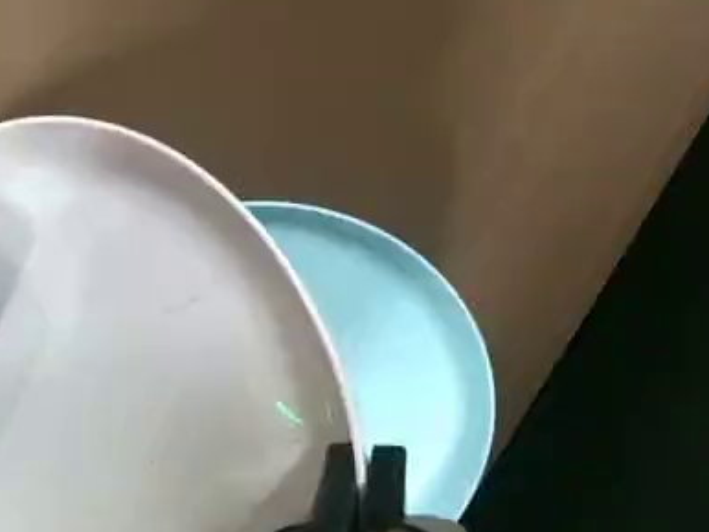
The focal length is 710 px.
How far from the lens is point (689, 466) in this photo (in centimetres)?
59.5

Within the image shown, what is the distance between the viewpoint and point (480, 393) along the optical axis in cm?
28.0

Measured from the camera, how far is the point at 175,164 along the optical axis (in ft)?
0.536

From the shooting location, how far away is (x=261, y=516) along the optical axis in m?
0.164

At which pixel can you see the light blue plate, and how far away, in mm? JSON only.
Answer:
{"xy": [397, 334], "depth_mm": 281}

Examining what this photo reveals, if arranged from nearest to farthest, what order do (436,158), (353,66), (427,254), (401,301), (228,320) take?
1. (228,320)
2. (401,301)
3. (353,66)
4. (436,158)
5. (427,254)

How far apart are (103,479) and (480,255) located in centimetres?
33.4

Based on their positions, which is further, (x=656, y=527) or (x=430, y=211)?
(x=656, y=527)

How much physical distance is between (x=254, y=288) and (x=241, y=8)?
5.63 inches

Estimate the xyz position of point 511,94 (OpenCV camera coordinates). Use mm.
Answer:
(91, -100, 403)

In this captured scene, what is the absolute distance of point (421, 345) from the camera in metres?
0.281

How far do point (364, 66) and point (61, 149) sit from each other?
0.175 metres

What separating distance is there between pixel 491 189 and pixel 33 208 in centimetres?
31.4

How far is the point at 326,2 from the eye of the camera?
0.939 ft

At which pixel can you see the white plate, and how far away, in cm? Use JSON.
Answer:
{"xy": [96, 373], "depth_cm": 18.1}

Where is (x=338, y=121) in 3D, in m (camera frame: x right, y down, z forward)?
(-0.007, -0.067, 0.326)

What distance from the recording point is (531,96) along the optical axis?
41.9 cm

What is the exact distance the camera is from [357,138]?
1.114 ft

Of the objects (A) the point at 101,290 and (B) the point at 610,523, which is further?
(B) the point at 610,523
